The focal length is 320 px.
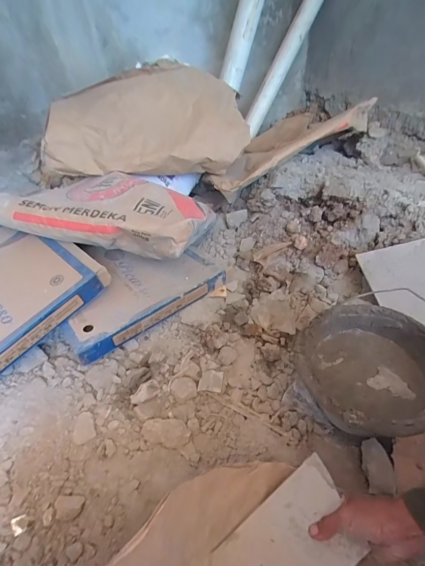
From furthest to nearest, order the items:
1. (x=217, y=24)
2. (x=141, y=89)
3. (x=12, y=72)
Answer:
1. (x=217, y=24)
2. (x=12, y=72)
3. (x=141, y=89)

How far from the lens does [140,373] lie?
679 mm

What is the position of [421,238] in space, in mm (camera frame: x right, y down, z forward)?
(522, -111, 787)

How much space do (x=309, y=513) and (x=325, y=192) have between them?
769 mm

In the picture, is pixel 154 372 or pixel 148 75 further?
pixel 148 75

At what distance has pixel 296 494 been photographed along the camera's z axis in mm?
480

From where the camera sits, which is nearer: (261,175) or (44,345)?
(44,345)

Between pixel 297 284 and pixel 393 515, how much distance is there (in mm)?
556

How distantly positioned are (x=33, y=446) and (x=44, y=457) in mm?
30

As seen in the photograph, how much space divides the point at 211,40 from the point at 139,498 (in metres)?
1.73

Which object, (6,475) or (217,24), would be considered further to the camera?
(217,24)

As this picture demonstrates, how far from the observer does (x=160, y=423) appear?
1.989 ft

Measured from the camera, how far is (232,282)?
0.90 m

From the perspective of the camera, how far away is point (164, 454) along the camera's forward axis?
59.7cm

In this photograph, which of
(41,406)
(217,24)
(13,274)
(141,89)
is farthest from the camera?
(217,24)

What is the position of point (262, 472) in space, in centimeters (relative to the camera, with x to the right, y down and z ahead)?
(8.2, 31.5, 52.4)

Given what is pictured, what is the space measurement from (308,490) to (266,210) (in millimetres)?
768

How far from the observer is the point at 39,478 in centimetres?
57.4

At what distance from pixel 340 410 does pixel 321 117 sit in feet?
5.12

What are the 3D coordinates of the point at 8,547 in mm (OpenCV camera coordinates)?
(-334, 434, 516)

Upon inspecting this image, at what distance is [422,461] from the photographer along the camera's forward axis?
55.3 cm

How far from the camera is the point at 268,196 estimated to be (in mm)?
982

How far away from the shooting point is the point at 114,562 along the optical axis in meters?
0.36
